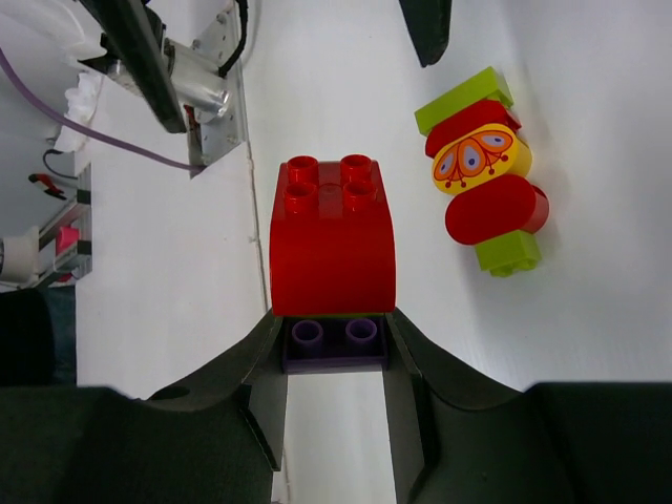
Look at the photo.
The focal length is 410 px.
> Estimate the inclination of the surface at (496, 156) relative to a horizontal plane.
1°.
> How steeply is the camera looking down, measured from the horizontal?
49°.
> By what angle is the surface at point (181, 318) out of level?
0°.
